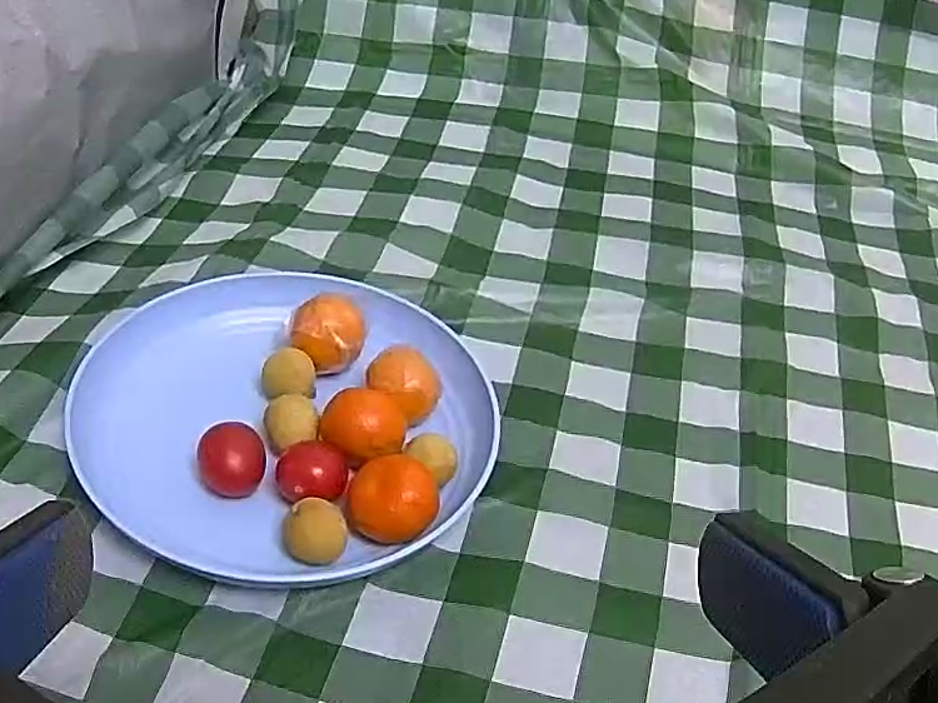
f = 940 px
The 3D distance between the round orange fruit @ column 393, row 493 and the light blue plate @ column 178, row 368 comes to 14.1 cm.
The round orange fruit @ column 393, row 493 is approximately 3.7 cm in width.
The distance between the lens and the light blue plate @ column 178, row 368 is 45.4 cm.
